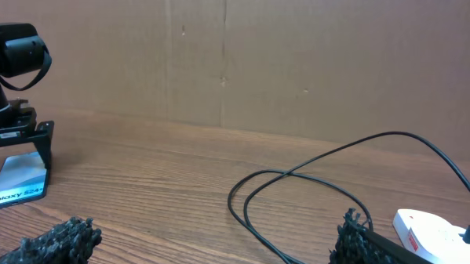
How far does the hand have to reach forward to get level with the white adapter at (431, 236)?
15.6 cm.
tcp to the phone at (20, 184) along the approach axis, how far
26.4 cm.
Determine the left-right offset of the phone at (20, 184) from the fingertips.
Left 31.6 cm.
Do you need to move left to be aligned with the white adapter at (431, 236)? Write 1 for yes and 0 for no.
0
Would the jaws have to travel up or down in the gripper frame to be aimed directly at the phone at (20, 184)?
Down.
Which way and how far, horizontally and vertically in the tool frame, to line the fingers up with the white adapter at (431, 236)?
Right 25.5 cm, down 15.9 cm.
